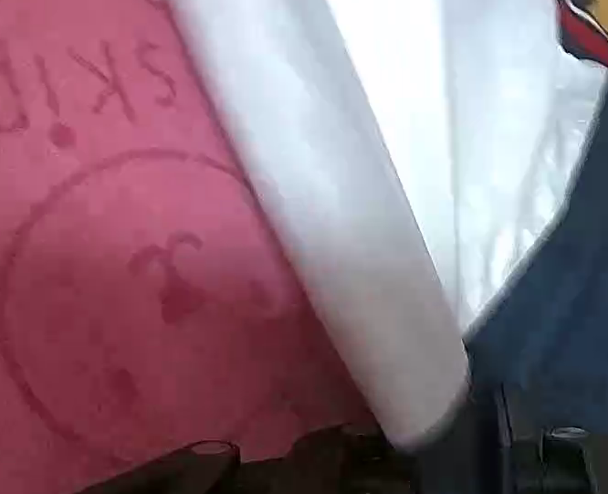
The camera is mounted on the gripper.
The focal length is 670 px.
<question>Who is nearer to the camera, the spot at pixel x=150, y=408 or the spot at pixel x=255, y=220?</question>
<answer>The spot at pixel x=150, y=408</answer>
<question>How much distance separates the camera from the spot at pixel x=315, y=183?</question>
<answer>Roughly 0.117 m</answer>
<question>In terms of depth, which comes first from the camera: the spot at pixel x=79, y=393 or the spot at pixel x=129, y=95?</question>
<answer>The spot at pixel x=79, y=393</answer>
